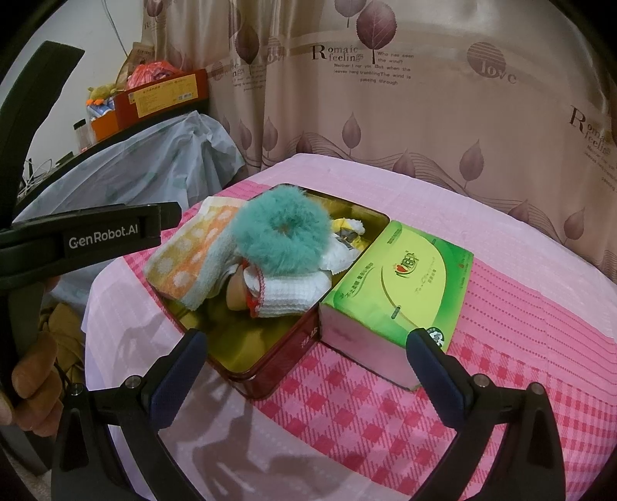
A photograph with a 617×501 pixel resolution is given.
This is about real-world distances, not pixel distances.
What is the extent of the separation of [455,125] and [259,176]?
0.43 meters

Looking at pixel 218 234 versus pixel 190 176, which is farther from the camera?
pixel 190 176

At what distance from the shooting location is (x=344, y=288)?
0.557ft

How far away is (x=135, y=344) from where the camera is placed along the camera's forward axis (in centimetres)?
19.8

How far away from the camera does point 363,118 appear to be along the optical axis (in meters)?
0.45

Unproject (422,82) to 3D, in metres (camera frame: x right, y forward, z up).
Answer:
(0.221, 0.322, 0.345)

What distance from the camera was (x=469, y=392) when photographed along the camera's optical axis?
0.06 meters

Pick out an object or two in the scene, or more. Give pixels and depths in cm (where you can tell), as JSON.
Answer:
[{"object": "pink cloth", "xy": [521, 308]}, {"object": "teal fluffy scrunchie", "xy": [282, 239], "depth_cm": 18.8}, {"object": "white waffle cloth", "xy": [293, 297], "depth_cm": 18.7}, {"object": "green tissue pack", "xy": [401, 281], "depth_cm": 16.9}]

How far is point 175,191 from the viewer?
2.267ft

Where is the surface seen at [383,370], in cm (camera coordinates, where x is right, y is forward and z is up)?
(5.9, 16.6, -8.6)

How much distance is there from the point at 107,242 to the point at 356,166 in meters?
0.53

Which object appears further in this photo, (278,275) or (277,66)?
(277,66)

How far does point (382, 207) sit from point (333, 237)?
20.1cm

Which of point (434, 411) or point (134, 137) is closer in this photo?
point (434, 411)

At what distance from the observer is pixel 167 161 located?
0.65m

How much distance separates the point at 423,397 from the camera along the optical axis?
0.511ft

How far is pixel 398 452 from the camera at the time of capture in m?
0.12

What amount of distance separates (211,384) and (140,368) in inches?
3.38
